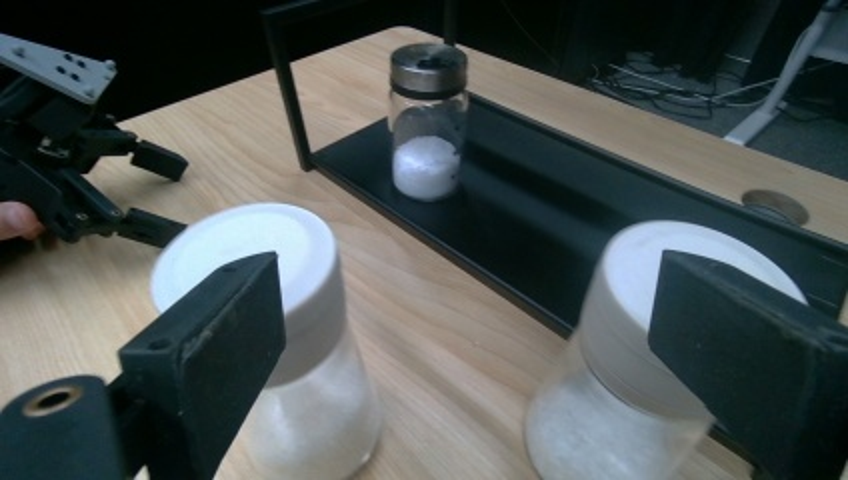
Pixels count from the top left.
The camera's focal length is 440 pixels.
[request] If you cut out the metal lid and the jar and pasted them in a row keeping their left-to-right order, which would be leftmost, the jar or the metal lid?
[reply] the metal lid
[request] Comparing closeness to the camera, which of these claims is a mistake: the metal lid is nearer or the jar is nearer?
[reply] the metal lid is nearer
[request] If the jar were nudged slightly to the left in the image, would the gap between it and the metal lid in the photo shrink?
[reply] yes
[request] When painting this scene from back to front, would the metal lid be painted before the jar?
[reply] yes
